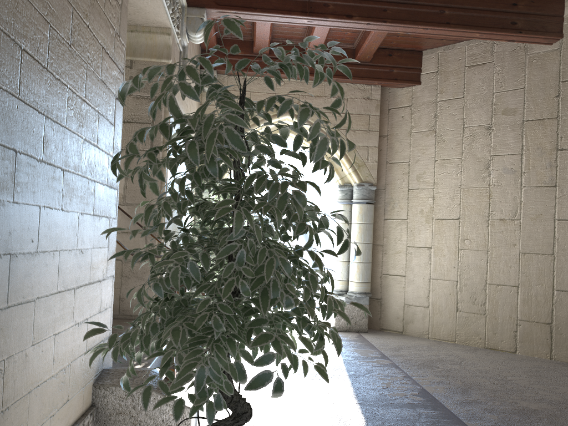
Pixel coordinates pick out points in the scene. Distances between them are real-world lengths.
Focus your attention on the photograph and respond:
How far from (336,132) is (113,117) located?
49.5 inches

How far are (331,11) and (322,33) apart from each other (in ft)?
2.62

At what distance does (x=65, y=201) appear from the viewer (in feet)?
5.43

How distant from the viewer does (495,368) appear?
4.31 metres

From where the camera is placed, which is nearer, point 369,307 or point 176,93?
point 176,93

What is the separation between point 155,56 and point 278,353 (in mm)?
3038

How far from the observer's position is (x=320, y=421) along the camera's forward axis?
282 centimetres

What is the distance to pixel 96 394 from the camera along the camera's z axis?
2060 millimetres

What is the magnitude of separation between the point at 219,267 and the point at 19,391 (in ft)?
2.24

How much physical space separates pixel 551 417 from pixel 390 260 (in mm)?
2980

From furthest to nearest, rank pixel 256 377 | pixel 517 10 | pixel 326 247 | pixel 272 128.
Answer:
pixel 326 247, pixel 272 128, pixel 517 10, pixel 256 377

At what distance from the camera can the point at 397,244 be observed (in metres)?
5.86

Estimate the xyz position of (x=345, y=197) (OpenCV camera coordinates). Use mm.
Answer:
(750, -469, 5955)

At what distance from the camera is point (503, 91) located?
5.15 m

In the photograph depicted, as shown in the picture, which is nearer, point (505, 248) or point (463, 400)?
point (463, 400)

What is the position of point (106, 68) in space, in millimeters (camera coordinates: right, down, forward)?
(-738, -695, 2041)

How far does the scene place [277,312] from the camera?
4.87ft

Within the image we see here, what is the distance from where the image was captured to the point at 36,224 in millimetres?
1436

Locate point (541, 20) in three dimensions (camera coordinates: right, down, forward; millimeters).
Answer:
(2261, -1891, 4320)

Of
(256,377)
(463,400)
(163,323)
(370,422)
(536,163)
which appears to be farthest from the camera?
(536,163)

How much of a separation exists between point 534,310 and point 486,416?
88.3 inches

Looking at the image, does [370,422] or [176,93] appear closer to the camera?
[176,93]

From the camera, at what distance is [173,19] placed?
3473mm
